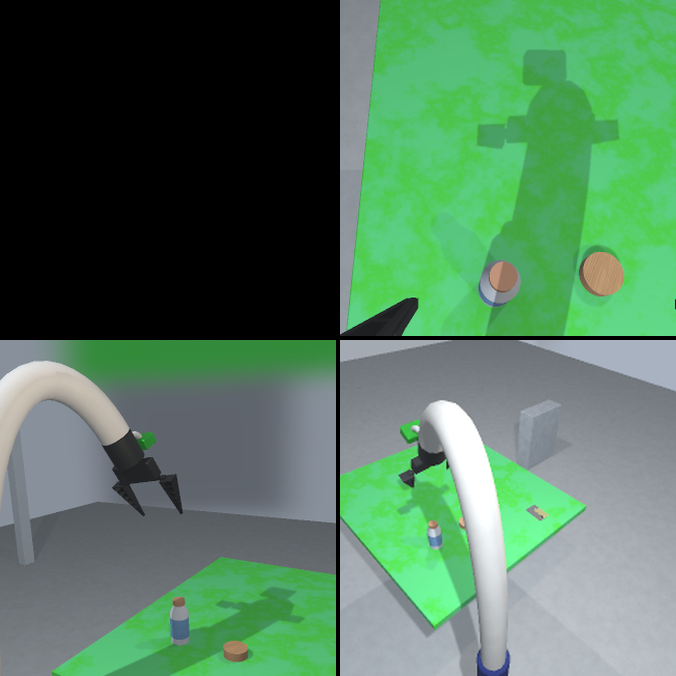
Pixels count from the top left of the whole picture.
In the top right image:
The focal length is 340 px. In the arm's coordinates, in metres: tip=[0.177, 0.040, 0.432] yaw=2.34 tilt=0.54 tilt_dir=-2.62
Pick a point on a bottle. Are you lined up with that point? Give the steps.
Bottle: pixel (499, 283)
Where the gripper would land: (491, 324)
Gap right in the picture ≈ 0.000 m
Gap up in the picture ≈ 0.036 m
Picture right, in the arm's axes = (cos(yaw), sin(yaw)) = (cos(2.34), sin(2.34)) = (-0.696, 0.718)
Picture up, in the arm's axes = (-sin(yaw), cos(yaw)) = (-0.718, -0.696)
Move = gap right * picture right + gap up * picture up = 0.000 * (-0.696, 0.718) + 0.036 * (-0.718, -0.696) = (-0.026, -0.025) m
Goal = tip + move = (0.177, 0.040) + (-0.026, -0.025) = (0.151, 0.015) m
Length of the move = sqrt((-0.026)^2 + (-0.025)^2) = 0.036 m
Lined up (within 0.02 m)? 0.036 >= 0.02, so no
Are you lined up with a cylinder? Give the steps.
Cylinder: pixel (601, 274)
Where the gripper would land: (491, 324)
Gap right in the picture ≈ 0.148 m
Gap up in the picture ≈ 0.062 m
Picture right, in the arm's axes = (cos(yaw), sin(yaw)) = (cos(2.34), sin(2.34)) = (-0.696, 0.718)
Picture up, in the arm's axes = (-sin(yaw), cos(yaw)) = (-0.718, -0.696)
Move = gap right * picture right + gap up * picture up = 0.148 * (-0.696, 0.718) + 0.062 * (-0.718, -0.696) = (-0.148, 0.063) m
Goal = tip + move = (0.177, 0.040) + (-0.148, 0.063) = (0.029, 0.103) m
Length of the move = sqrt((-0.148)^2 + 0.063^2) = 0.161 m
Lined up (within 0.02 m)? 0.161 >= 0.02, so no
